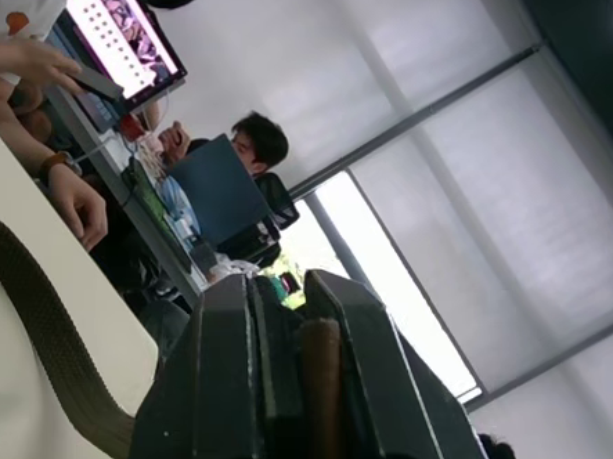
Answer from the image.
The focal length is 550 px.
- viewer distance to pixel (8, 13): 0.86 m.
- estimated depth of pixel (467, 432): 0.06 m.
- pixel (375, 373) depth estimate: 0.06 m.
- depth to pixel (330, 409): 0.06 m.
